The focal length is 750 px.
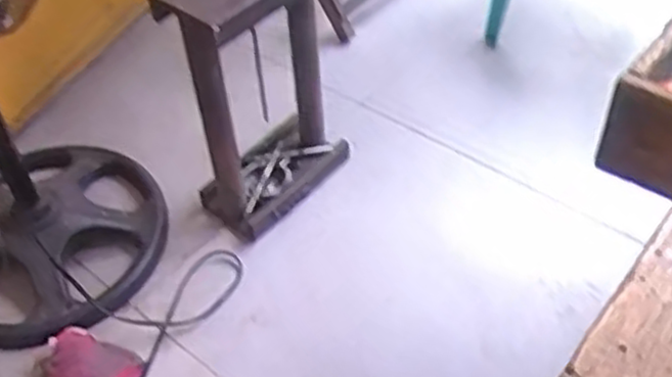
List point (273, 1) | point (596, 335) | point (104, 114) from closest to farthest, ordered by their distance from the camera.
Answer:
point (596, 335), point (273, 1), point (104, 114)

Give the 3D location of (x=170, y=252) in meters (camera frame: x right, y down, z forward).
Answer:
(-0.281, 0.109, 1.275)

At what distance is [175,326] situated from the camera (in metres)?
1.194

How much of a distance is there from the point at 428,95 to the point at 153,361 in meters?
0.751

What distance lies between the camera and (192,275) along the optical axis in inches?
49.45

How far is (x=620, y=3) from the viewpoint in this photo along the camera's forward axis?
1842 mm

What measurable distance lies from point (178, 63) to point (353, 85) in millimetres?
384

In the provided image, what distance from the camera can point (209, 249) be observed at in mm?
1282

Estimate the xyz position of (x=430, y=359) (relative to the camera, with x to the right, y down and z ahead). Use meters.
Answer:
(0.136, 0.248, 1.118)

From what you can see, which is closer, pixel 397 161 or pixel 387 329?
pixel 387 329

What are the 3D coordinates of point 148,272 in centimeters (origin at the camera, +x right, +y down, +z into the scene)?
(-31.3, 14.0, 125.4)

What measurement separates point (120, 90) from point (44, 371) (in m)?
0.667

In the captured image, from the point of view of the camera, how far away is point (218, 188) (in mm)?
1267

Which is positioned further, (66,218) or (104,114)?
(104,114)

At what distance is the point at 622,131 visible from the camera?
2.551 feet

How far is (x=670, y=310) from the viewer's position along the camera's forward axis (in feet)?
1.384

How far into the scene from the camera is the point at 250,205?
4.288ft

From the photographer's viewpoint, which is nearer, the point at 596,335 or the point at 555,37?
the point at 596,335

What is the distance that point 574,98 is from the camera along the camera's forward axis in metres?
1.508

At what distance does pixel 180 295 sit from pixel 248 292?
0.112 meters

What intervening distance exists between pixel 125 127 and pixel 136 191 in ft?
0.606

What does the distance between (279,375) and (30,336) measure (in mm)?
418

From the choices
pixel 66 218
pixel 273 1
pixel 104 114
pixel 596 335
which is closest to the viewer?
pixel 596 335
